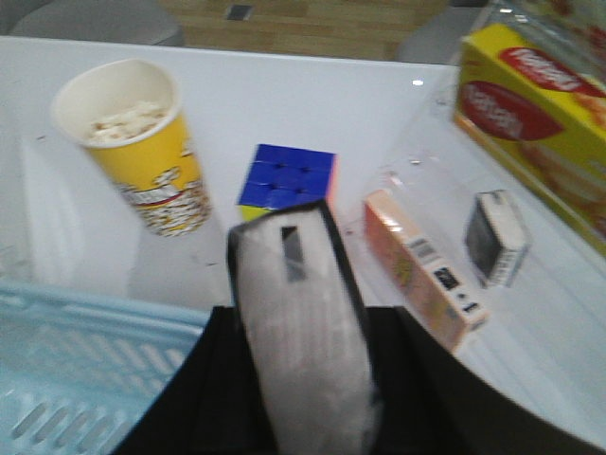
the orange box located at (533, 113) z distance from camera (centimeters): 34.4
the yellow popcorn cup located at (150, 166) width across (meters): 0.094
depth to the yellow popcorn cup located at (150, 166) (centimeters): 44.0
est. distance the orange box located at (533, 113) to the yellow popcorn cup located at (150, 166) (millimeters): 328
